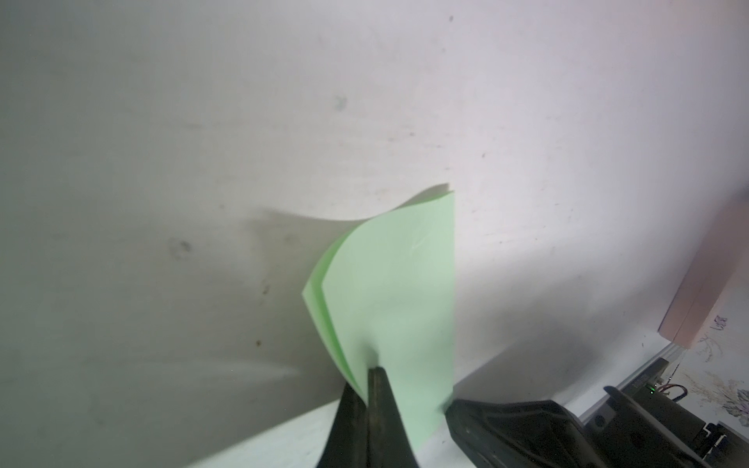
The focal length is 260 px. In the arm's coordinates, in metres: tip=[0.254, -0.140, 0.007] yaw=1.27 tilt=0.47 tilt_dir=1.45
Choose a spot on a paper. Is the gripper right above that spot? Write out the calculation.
Paper: pixel (380, 304)
Spot straight below the gripper: (366, 371)
Offset right in the picture ≈ 0.004 m
Offset up in the picture ≈ 0.027 m
Picture right, in the arm's axes = (cos(yaw), sin(yaw)) = (cos(1.27), sin(1.27)) = (0.296, 0.955)
Picture up, in the arm's axes = (-sin(yaw), cos(yaw)) = (-0.955, 0.296)
Move = offset right × picture right + offset up × picture up = 0.004 × (0.296, 0.955) + 0.027 × (-0.955, 0.296) = (-0.025, 0.012) m
Goal = tip + move = (0.254, -0.140) + (-0.025, 0.012) = (0.229, -0.128) m
Distance to move = √((-0.025)² + 0.012²) = 0.028 m
Lined up (within 0.02 m)? 0.028 ≥ 0.02, so no
